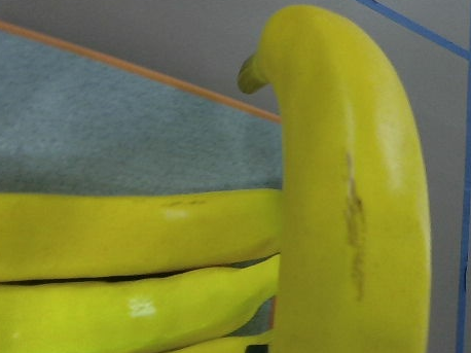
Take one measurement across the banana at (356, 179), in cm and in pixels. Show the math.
Real size ≈ 3.7 cm
Edge pixels: (283, 188), (424, 172)
Size in pixels = √((424 - 283)² + (188 - 172)²) = 142 px
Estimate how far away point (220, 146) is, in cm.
25.9
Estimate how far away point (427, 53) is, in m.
0.46
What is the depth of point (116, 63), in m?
0.23
